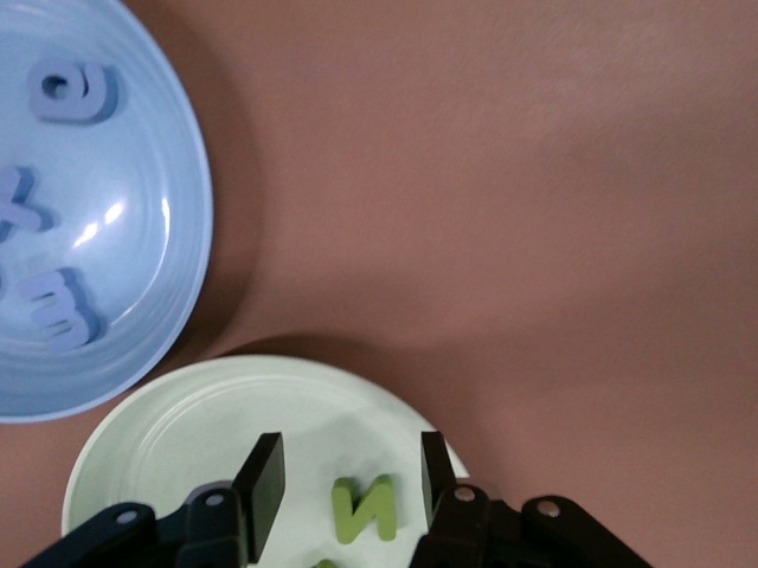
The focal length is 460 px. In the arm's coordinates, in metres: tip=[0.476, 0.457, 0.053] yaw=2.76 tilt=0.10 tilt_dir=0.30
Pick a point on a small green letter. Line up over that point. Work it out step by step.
Small green letter: pixel (377, 503)
Where the gripper would land: (364, 400)
Offset right in the picture ≈ 0.004 m
Offset up in the picture ≈ -0.053 m
Picture right, in the arm's axes = (cos(yaw), sin(yaw)) = (cos(2.76), sin(2.76)) = (-0.928, 0.372)
Picture up, in the arm's axes = (-sin(yaw), cos(yaw)) = (-0.372, -0.928)
Move = offset right × picture right + offset up × picture up = 0.004 × (-0.928, 0.372) + (-0.053) × (-0.372, -0.928) = (0.016, 0.051) m
Target = tip + move = (0.476, 0.457) + (0.016, 0.051) = (0.492, 0.508) m
Length of the move = √(0.016² + 0.051²) = 0.053 m
Lined up to begin with (within 0.02 m)? 0.053 ≥ 0.02, so no
